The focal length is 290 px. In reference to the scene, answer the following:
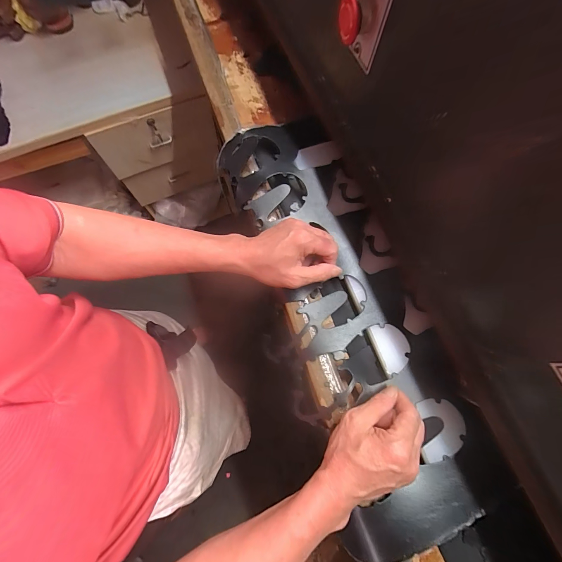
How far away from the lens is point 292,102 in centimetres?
52.0

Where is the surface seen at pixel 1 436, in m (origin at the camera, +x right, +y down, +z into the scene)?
(-0.161, 0.090, 0.160)

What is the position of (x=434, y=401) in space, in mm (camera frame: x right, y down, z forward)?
(185, 146, 348)

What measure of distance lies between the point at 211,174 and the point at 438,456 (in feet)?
3.507

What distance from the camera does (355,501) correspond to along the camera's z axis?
283mm

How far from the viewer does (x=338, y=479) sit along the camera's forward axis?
283mm

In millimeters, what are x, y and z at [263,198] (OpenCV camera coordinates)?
(-25, -118, 415)

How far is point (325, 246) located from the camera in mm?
355

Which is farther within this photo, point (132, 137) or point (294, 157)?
point (132, 137)

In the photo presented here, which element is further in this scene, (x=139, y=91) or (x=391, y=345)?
(x=139, y=91)

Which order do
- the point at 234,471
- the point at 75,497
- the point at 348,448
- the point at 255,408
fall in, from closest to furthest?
the point at 75,497 < the point at 348,448 < the point at 234,471 < the point at 255,408

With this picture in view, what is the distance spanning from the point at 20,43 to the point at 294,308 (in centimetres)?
119.2

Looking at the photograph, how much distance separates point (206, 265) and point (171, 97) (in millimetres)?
699

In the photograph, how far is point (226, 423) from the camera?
22.65 inches

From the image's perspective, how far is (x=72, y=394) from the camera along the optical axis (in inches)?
8.56

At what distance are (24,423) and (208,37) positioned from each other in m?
0.682

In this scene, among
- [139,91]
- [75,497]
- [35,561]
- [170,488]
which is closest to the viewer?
[35,561]

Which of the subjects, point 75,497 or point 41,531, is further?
point 75,497

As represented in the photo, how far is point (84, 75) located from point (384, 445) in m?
1.187

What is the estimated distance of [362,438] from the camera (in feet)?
0.966

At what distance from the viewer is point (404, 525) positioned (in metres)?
0.307

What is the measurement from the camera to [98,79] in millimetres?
857

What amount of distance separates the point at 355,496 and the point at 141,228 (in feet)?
1.222
